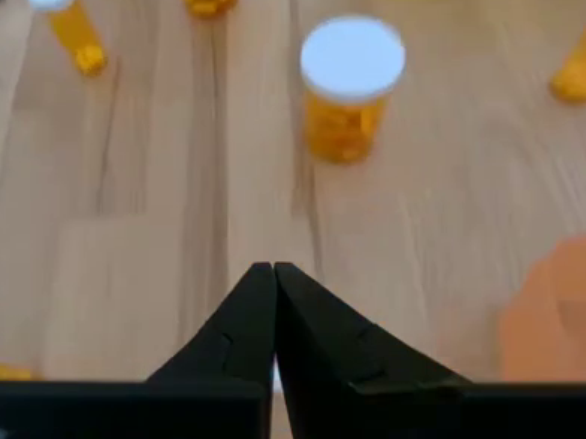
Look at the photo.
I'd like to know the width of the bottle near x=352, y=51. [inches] 1.4 inches.
